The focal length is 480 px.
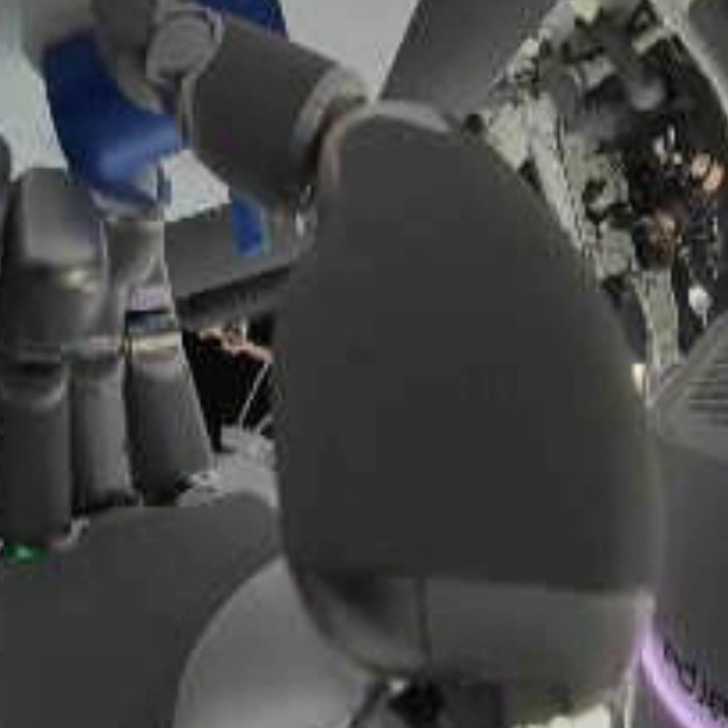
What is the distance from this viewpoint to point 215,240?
16.75 inches

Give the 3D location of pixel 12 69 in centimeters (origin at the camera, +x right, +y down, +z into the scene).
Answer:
(-10.5, -6.9, 10.4)

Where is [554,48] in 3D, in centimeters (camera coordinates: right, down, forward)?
(94.9, -108.5, 197.6)

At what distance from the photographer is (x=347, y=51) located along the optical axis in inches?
7.13

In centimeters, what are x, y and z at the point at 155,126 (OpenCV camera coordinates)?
(-5.0, -4.6, 10.2)

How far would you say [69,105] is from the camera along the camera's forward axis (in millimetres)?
93

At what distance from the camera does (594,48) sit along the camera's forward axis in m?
1.88

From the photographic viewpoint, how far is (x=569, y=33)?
192.7 centimetres

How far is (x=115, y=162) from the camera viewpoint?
10.0 centimetres

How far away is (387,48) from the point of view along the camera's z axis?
19.0cm

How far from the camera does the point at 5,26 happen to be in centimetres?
8.9

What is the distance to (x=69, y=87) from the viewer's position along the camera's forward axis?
0.303 feet
